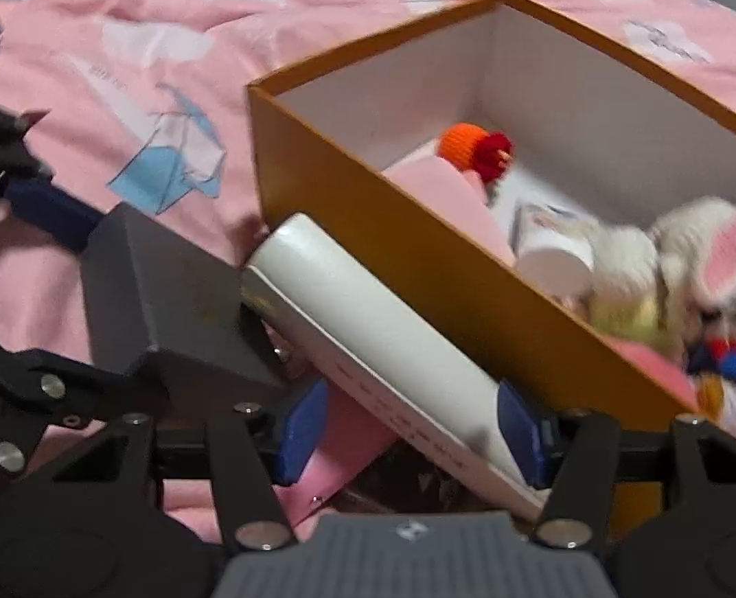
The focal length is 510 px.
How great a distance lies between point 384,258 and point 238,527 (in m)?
0.167

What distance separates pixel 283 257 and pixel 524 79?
0.273 m

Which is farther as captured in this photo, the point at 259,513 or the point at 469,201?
the point at 469,201

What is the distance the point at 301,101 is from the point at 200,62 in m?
0.104

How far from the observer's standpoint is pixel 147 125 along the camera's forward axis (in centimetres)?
25.6

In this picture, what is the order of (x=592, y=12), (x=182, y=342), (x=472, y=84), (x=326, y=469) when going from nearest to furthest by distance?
(x=182, y=342) < (x=326, y=469) < (x=472, y=84) < (x=592, y=12)

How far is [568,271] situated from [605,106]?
144 millimetres

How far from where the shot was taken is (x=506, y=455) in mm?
178

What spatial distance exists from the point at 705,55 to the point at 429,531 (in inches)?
26.22

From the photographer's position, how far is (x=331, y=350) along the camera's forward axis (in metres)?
0.186

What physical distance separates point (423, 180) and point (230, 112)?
13.5cm

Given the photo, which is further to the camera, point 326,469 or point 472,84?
point 472,84

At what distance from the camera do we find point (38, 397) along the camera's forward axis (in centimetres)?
10.6

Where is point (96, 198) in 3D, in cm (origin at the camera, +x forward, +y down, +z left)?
(22.4, -4.7, 13.5)

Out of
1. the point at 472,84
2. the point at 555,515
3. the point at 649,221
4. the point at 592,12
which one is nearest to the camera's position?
the point at 555,515

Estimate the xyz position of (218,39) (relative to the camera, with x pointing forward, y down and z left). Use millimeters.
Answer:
(324, -183, 111)

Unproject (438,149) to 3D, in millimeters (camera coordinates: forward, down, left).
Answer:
(336, -101, -47)

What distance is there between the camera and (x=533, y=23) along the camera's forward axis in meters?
0.313

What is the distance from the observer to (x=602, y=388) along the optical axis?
0.161 metres

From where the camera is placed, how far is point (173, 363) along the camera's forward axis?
15.0 cm

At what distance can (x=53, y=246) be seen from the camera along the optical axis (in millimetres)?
186

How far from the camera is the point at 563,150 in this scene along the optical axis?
1.175 feet

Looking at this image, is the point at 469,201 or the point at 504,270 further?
the point at 469,201
